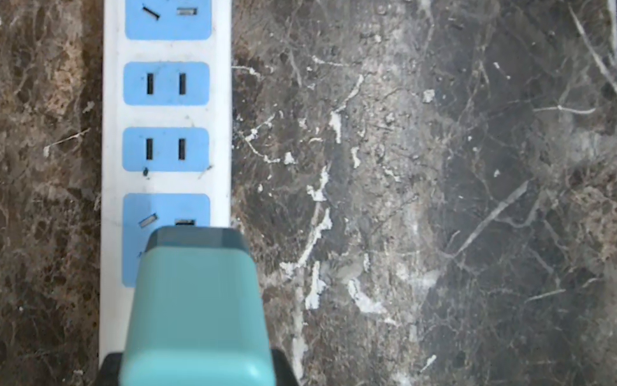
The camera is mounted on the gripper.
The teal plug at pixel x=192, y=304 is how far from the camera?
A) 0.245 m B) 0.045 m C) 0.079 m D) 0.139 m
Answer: C
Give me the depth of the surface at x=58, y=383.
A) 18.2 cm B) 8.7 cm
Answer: A
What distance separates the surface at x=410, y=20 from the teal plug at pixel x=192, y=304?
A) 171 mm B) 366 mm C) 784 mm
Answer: A
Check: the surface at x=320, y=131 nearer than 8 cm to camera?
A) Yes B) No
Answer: B
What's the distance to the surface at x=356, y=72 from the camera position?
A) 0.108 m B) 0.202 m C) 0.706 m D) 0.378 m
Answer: B
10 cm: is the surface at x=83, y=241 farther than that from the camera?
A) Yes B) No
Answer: A
